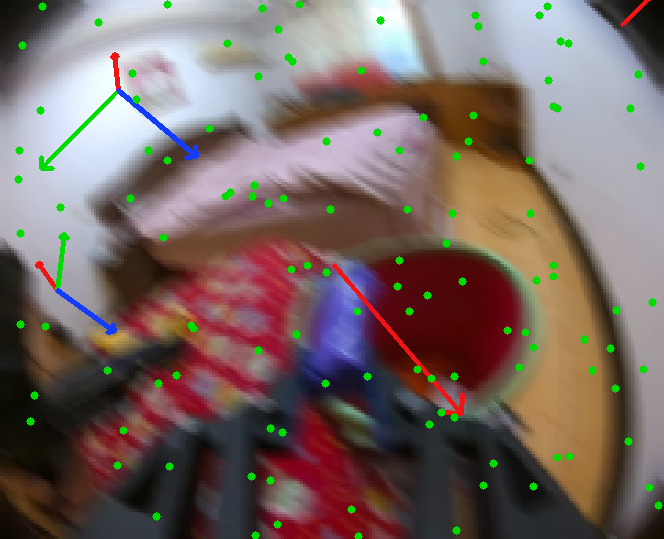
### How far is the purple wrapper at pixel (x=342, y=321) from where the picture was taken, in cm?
11.1 cm

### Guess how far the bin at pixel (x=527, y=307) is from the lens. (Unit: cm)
17.5 cm

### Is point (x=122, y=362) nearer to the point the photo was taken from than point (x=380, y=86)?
yes

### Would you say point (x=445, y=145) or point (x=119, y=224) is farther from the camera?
point (x=445, y=145)

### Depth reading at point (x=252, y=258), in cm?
44.3 cm

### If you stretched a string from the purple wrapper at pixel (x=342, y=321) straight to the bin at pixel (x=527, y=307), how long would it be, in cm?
17.8 cm

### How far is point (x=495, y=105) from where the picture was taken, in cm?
151.6 cm

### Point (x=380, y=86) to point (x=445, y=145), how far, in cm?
109.6 cm

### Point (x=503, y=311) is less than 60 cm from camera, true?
yes

